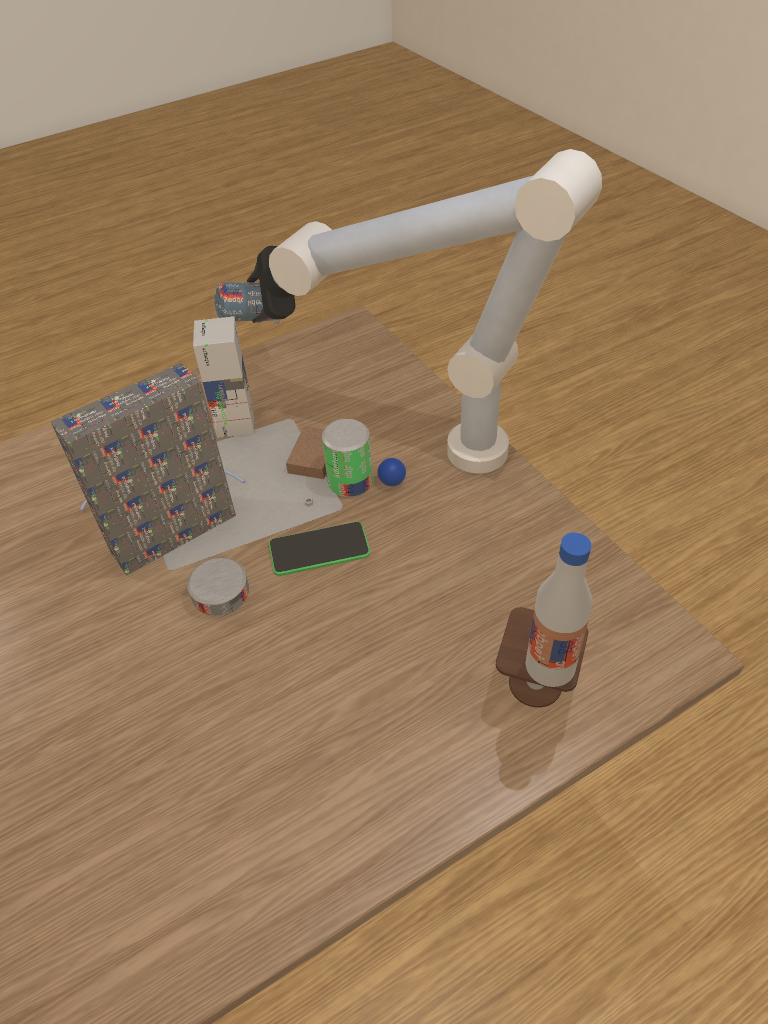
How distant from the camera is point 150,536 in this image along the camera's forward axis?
1.21 m

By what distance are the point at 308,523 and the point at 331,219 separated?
2457 millimetres

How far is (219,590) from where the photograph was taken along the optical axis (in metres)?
1.16

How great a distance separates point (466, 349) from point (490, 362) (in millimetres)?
42

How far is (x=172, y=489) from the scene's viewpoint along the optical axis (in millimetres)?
1180

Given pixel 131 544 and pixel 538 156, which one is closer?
pixel 131 544

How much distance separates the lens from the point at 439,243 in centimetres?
107.2

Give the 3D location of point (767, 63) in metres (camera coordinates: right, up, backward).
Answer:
(1.378, 1.612, -2.917)

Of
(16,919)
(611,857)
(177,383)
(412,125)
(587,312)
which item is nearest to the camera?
(16,919)

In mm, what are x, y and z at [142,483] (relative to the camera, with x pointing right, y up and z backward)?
(-339, 40, -1138)

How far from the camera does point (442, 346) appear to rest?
9.143 feet

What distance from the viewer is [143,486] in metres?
1.14

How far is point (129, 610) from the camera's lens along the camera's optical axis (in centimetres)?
118.4

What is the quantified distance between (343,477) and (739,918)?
1.15m

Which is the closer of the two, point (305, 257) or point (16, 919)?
point (16, 919)

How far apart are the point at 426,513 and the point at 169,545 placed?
402 mm

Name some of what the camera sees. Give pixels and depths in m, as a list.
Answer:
- can [218, 586]: 1.163 m

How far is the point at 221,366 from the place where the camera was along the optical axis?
51.71 inches
